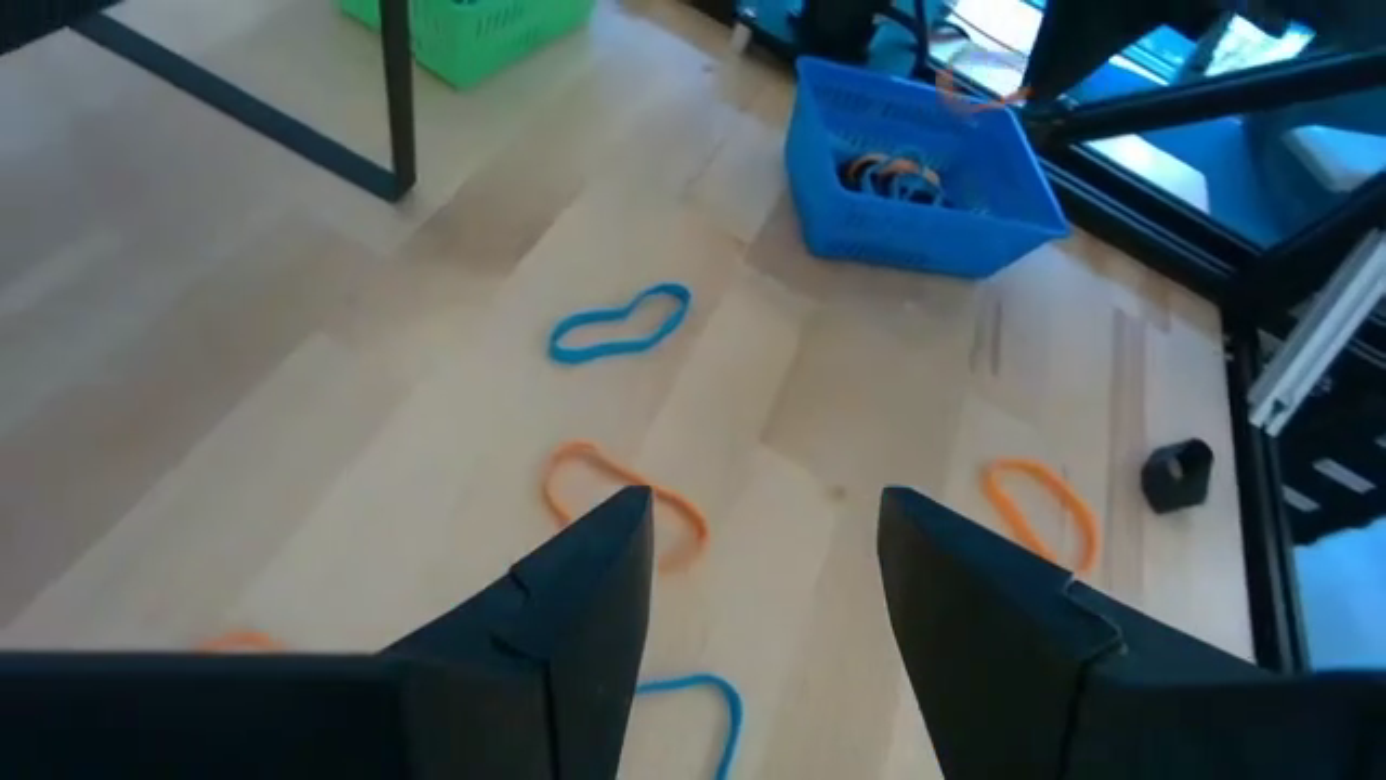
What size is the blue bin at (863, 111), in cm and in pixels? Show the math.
True size ≈ 15.9 cm
Edge pixels: (784, 152), (1050, 191)
Apparent size = √((1050 - 784)² + (191 - 152)²) = 269 px
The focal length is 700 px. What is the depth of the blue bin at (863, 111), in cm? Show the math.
Depth = focal length × true size / apparent size = 700 × 15.9 / 269 = 41.4 cm
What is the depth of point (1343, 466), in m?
0.56
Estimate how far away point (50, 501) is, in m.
0.23
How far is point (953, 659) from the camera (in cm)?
8.1
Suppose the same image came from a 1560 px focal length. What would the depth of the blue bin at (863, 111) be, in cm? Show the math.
Depth = focal length × true size / apparent size = 1560 × 15.9 / 269 = 92.2 cm
